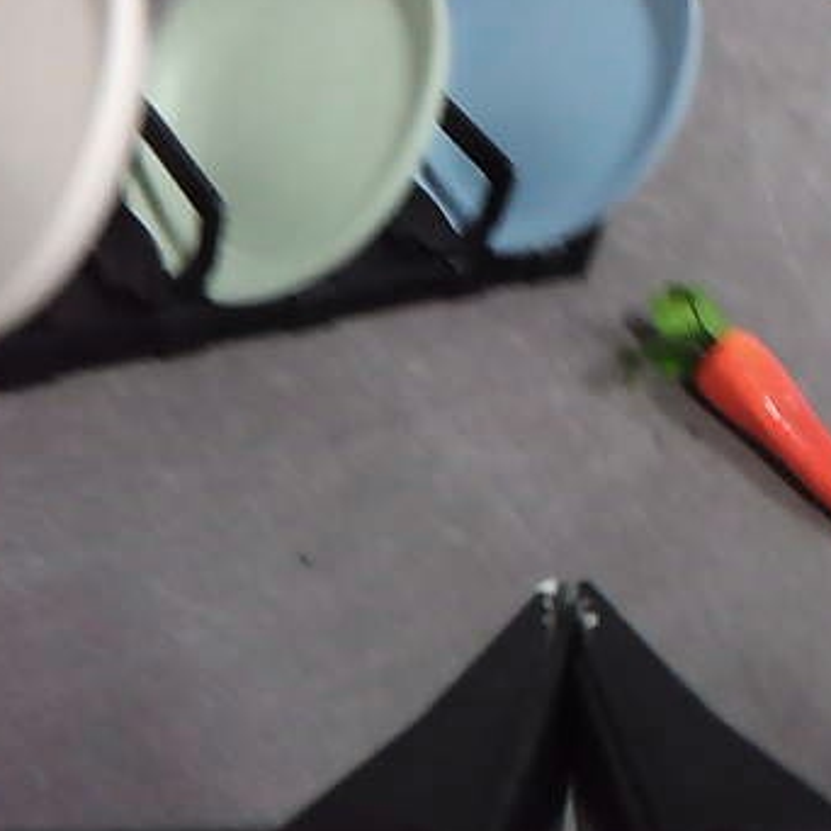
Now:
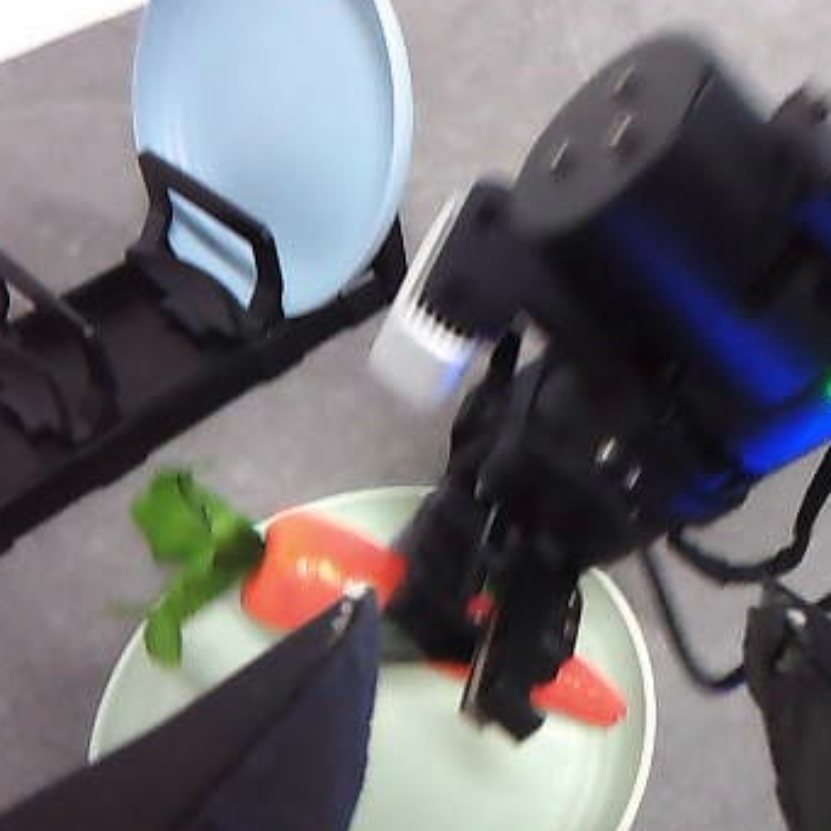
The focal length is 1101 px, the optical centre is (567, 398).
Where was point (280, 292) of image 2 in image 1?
[491, 227]
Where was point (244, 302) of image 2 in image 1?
[454, 224]
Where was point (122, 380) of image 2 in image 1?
hidden
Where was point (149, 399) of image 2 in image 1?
[356, 275]
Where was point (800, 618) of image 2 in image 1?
on the gripper
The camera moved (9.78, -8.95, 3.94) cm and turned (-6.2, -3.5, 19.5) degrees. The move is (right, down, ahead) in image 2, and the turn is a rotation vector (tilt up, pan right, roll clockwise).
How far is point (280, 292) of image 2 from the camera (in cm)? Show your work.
Match in image 1: (491, 227)
Lens distortion: small
Corrected for the turn = (491, 227) rotated by (6.2, 3.5, -19.5) degrees = (482, 130)
Parallax in x = 482 − 280 = 202 px
Pixels from centre = 482 − 567 = -85 px
Depth = (focal length × move right − pixels from centre × move ahead) ÷ parallax = (1101 × 9.78 − (-85) × 3.94) ÷ 202 = (10767.78 − (-334.9)) ÷ 202 = 11102.68 ÷ 202 = 55.0 cm
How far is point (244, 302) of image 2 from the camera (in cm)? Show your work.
Match in image 1: (454, 224)
Lens distortion: small
Corrected for the turn = (454, 224) rotated by (6.2, 3.5, -19.5) degrees = (446, 141)
Parallax in x = 446 − 244 = 202 px
Pixels from centre = 446 − 567 = -121 px
Depth = (focal length × move right − pixels from centre × move ahead) ÷ parallax = (1101 × 9.78 − (-121) × 3.94) ÷ 202 = (10767.78 − (-476.74)) ÷ 202 = 11244.52 ÷ 202 = 55.7 cm
